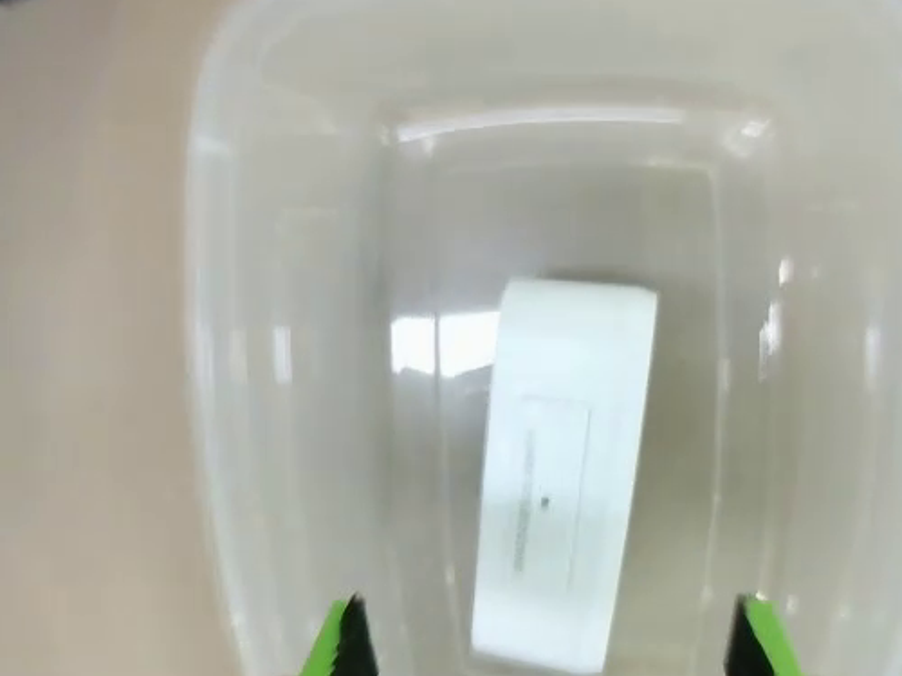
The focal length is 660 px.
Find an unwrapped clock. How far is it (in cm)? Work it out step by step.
Location: (565, 473)
Edge pixels: (483, 467), (634, 484)
Apparent size = sqrt((634 - 483)^2 + (484 - 467)^2) = 152 px
Actual size ≈ 4.8 cm
Distance = focal length * actual size / apparent size = 660 * 4.8 / 152 = 20.8 cm
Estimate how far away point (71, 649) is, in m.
0.354
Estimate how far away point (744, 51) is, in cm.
22.4
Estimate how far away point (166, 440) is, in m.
0.304
